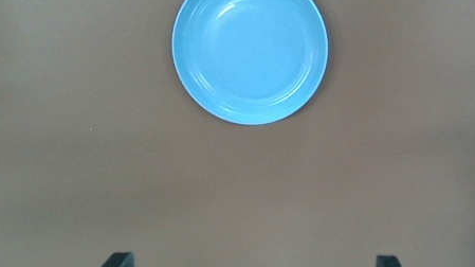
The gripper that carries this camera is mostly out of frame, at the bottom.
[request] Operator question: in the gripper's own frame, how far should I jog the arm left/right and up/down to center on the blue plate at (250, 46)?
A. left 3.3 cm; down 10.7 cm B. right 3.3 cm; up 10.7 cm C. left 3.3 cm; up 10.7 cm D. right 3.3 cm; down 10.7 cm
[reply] C
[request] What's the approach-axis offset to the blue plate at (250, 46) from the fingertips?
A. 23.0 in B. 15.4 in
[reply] B
